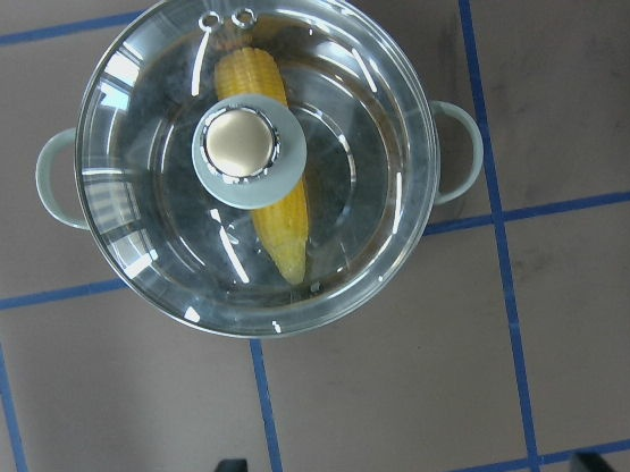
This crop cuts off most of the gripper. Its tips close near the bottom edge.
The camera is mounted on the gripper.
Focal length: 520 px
Question: Along the approach direction, how far is the lid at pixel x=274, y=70 past the fingertips? Tell me briefly.
Answer: Roughly 9.6 inches ahead of the tips.

Question: What left/right and up/down correction puts the lid dead ahead of the jaws? Tell me briefly.
Answer: 3.2 inches left and 7.3 inches up in the gripper frame.

